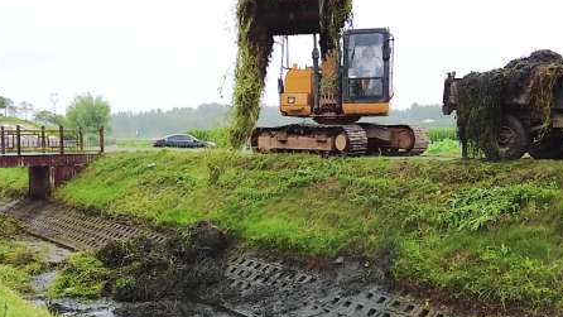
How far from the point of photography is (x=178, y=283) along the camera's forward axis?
38.9ft

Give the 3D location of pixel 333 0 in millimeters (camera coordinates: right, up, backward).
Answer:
(1182, 3538, -14950)

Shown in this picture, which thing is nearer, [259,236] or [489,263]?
[489,263]

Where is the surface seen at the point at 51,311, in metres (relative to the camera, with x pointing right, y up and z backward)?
(-3.75, -2.49, -10.77)

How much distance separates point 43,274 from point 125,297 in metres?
3.28

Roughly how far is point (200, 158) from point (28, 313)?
41.6ft

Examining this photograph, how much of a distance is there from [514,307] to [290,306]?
3.56m

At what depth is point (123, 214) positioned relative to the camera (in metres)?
17.8

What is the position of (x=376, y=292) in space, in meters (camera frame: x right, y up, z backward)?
(1.39, -1.94, -9.46)

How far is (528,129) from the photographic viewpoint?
38.1ft

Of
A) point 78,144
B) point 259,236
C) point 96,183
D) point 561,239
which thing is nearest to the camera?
point 561,239

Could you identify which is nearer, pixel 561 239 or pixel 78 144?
pixel 561 239

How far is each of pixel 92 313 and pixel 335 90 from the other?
7.90 m

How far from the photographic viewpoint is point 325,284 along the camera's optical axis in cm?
1025

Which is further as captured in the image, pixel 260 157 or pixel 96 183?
pixel 96 183

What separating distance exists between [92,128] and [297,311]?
5596cm

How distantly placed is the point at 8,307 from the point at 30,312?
85cm

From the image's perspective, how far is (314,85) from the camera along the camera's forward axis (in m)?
16.1

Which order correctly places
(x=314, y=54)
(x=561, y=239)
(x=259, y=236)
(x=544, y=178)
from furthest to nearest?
1. (x=314, y=54)
2. (x=259, y=236)
3. (x=544, y=178)
4. (x=561, y=239)

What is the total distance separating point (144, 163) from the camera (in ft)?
71.1

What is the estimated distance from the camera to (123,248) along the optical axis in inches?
548

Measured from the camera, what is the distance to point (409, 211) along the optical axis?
10614 mm

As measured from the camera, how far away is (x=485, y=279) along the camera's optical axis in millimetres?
8346
